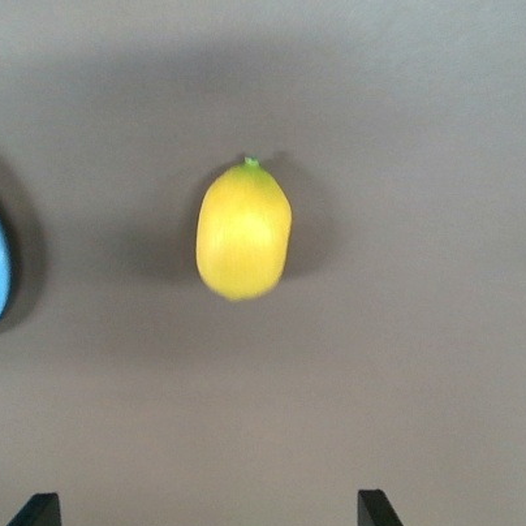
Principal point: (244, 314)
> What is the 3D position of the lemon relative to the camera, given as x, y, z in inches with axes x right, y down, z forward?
(0.0, -2.2, 11.9)
